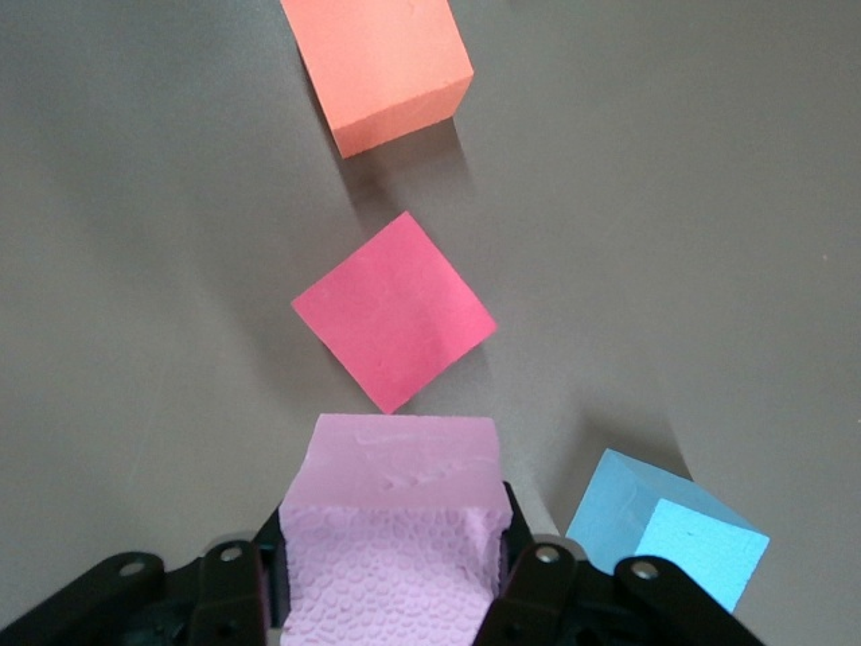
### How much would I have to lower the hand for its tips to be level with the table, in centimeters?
Around 11.4 centimetres.

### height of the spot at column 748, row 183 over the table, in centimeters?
Around 0.0 centimetres.

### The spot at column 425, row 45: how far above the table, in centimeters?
Around 5.8 centimetres.

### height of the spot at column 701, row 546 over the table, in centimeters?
Around 5.9 centimetres.

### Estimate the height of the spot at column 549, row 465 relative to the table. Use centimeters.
Around 0.0 centimetres.

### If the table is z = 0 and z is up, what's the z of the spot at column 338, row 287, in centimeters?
Around 5.9 centimetres.

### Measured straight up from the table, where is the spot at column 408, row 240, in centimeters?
Around 5.9 centimetres.

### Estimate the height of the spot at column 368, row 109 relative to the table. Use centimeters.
Around 5.8 centimetres.

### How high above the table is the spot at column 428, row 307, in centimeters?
Around 5.9 centimetres.

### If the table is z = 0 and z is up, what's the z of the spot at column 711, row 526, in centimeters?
Around 5.9 centimetres.

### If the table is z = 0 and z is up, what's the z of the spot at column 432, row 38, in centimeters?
Around 5.8 centimetres.

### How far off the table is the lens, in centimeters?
Around 26.9 centimetres.

